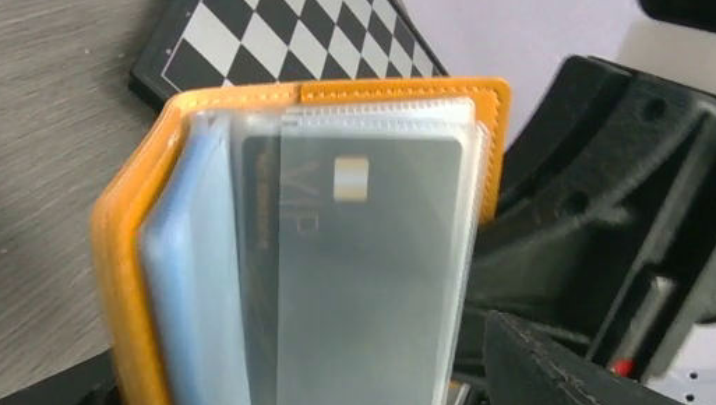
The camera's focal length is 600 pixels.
Query: What is the distance between the camera and the spot at (x=525, y=377)? I need it in cm. Tell me briefly.
Result: Roughly 11.7 cm.
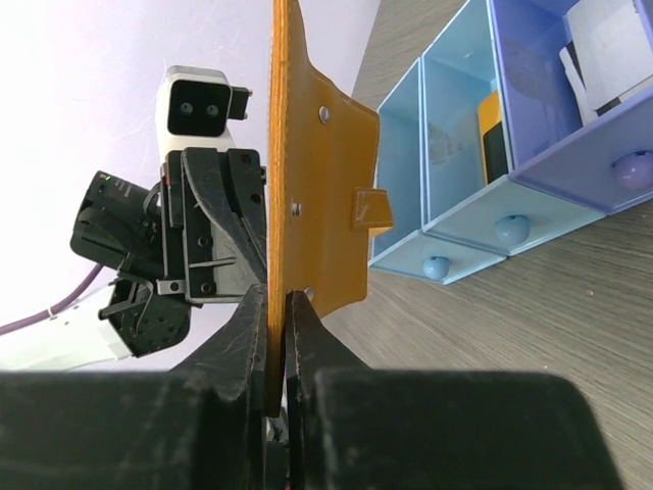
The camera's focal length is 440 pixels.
Query: What is the distance between the camera and the spot at (x=30, y=86)? I need it in cm. Tell me briefly.
Result: Roughly 63.6 cm.
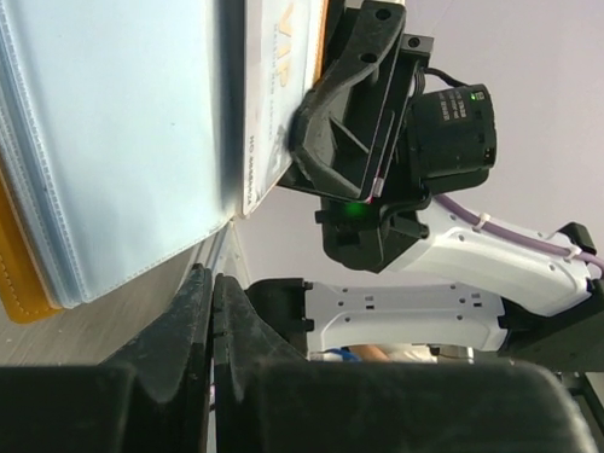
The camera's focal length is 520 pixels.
Query: What is the distance between the camera and the spot at (x=478, y=263)? I need it in cm. Tell me briefly.
Result: Roughly 46.2 cm.
